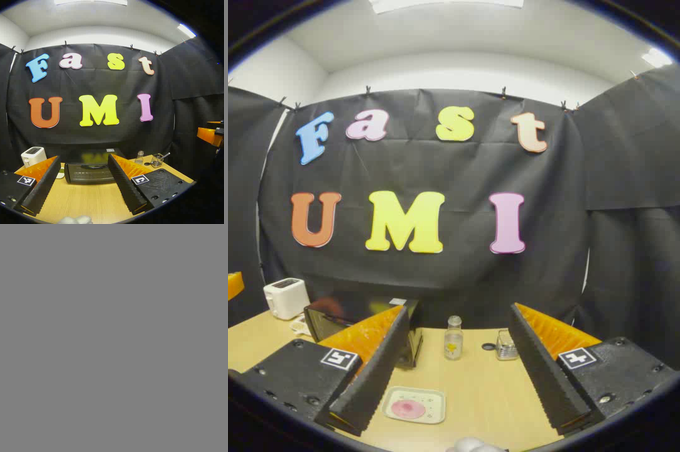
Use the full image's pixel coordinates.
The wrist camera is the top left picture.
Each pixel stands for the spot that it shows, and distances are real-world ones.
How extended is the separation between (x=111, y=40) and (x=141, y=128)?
3.818 ft

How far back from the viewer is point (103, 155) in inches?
19.62

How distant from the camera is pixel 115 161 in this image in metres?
0.121

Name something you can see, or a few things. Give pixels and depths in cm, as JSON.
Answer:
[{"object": "white toaster", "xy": [33, 156], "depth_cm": 39.7}, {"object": "black oven", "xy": [90, 172], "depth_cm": 40.3}]

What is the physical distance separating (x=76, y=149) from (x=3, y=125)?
0.675 metres

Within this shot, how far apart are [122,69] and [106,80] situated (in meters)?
0.229

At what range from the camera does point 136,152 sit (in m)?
0.866

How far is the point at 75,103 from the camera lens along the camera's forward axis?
767 mm

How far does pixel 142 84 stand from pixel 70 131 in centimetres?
84.1

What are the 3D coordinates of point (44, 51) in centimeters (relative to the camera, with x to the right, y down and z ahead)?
(-64.0, -74.5, 68.0)

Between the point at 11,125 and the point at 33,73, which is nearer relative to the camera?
the point at 11,125

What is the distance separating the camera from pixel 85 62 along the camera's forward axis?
0.811 meters

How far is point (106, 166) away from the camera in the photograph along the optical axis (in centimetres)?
40.4

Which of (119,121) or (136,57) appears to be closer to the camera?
(119,121)

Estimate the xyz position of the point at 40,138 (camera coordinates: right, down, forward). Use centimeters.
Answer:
(-56.2, 25.2, 62.7)

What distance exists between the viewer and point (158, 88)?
0.995 meters

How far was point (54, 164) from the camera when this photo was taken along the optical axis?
3.90 inches
